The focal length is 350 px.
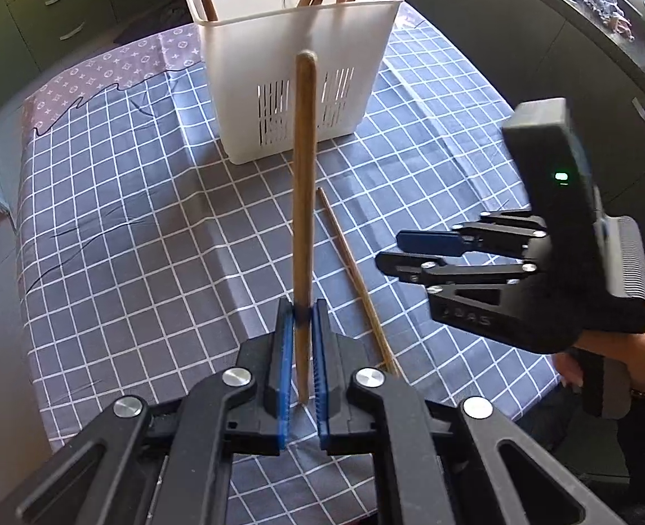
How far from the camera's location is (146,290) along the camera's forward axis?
258 millimetres

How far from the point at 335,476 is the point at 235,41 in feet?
1.01

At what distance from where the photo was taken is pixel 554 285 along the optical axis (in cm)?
14.3

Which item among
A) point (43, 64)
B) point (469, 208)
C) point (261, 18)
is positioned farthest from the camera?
point (43, 64)

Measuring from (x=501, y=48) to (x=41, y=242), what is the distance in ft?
3.23

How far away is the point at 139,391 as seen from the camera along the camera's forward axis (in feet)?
0.76

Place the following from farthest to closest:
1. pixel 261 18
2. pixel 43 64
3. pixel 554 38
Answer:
pixel 43 64, pixel 554 38, pixel 261 18

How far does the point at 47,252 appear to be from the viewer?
0.25 m

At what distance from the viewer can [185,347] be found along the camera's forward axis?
248 millimetres

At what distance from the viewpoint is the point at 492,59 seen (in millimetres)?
709

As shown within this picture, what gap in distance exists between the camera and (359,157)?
12.65 inches

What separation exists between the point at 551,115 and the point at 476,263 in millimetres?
203

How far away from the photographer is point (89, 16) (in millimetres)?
1059

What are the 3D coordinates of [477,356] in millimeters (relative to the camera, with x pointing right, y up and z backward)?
(135, -84, -273)

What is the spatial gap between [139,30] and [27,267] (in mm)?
1713

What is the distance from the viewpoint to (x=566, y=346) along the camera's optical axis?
13.4cm

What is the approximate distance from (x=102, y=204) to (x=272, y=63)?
0.20 meters

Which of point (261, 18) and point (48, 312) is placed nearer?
point (261, 18)

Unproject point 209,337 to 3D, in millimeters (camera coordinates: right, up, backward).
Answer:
(-86, -59, -253)

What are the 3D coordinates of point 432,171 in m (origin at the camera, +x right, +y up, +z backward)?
(0.112, 0.089, -0.327)

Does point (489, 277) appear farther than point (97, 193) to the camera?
No
